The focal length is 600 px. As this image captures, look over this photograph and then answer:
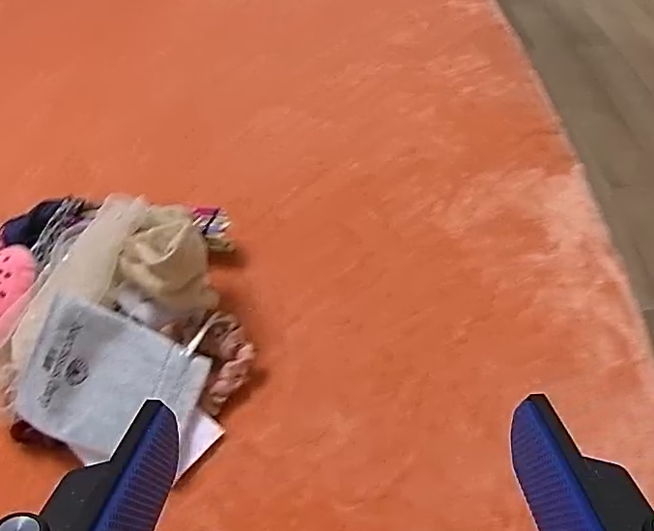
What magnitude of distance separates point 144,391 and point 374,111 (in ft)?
1.043

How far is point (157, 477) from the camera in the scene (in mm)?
109

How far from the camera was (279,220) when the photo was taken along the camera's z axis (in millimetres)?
435

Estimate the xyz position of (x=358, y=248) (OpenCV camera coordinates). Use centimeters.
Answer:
(2.1, -1.1, 40.3)

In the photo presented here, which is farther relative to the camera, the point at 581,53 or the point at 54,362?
the point at 581,53

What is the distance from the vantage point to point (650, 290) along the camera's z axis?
0.928 meters

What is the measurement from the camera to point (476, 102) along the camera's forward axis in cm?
50.3

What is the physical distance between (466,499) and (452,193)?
227 millimetres

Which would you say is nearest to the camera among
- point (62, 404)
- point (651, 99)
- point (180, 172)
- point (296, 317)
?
point (62, 404)

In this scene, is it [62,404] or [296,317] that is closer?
[62,404]

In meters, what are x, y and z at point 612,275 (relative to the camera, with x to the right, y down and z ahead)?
(0.191, 0.007, 0.369)

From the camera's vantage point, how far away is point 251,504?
0.289 meters

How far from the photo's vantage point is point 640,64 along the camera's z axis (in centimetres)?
141.5

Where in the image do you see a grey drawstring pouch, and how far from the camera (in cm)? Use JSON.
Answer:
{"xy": [95, 373], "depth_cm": 30.8}

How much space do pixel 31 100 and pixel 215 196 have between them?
14.59 inches

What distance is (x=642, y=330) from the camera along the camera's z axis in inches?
13.37

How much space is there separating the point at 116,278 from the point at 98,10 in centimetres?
69.8

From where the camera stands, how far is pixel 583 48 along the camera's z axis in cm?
149.5
